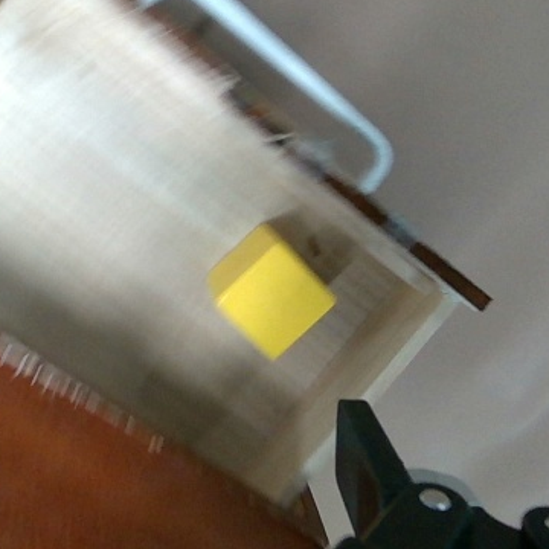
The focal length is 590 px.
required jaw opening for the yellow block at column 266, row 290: 6.0 centimetres
